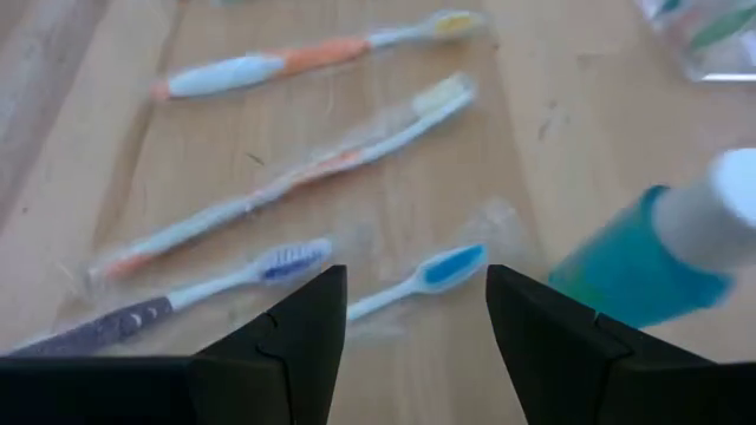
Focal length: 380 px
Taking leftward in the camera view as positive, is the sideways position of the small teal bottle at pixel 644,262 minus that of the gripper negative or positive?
negative
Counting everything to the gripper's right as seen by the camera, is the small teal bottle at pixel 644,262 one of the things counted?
yes
